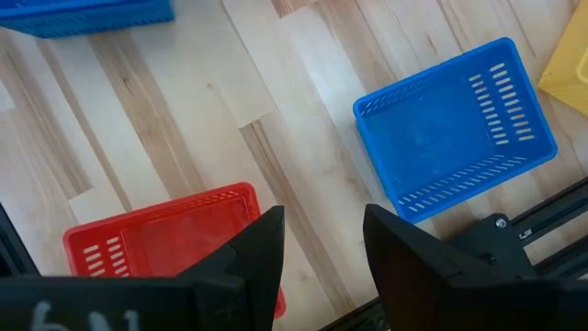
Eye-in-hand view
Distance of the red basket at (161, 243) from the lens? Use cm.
The camera is 29.4 cm from the red basket at (161, 243).
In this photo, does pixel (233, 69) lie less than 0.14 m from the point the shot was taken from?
nope
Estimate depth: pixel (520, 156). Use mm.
Around 279 mm.
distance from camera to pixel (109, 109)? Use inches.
Close to 11.4 in.
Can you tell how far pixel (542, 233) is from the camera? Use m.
Estimated at 0.302 m.
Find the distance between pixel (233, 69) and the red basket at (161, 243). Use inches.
It comes to 7.3 in.
